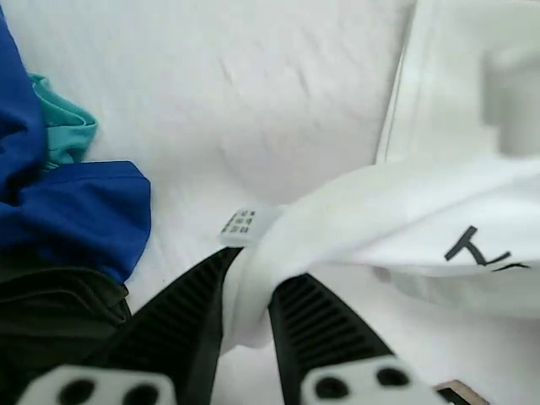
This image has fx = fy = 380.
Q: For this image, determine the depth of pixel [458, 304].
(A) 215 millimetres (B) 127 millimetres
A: A
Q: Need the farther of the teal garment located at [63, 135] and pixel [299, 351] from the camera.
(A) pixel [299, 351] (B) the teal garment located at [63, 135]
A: B
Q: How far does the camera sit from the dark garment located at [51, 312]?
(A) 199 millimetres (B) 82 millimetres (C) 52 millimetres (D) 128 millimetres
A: A
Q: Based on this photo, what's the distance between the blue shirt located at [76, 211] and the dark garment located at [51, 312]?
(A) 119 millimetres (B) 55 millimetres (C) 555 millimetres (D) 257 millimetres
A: B
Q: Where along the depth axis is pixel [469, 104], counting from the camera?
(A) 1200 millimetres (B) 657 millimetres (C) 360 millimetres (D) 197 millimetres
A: D
